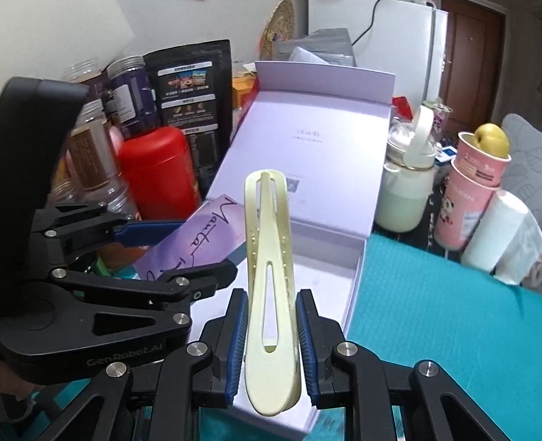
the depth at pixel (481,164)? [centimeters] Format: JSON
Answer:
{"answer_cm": 26.7}
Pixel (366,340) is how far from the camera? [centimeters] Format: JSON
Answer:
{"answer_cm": 25.9}
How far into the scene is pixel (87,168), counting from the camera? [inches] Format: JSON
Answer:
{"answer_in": 10.5}
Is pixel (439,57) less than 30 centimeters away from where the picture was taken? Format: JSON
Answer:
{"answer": false}
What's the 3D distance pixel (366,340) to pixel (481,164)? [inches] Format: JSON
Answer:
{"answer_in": 10.4}
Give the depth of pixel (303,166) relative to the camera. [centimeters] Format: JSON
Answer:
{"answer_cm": 35.2}
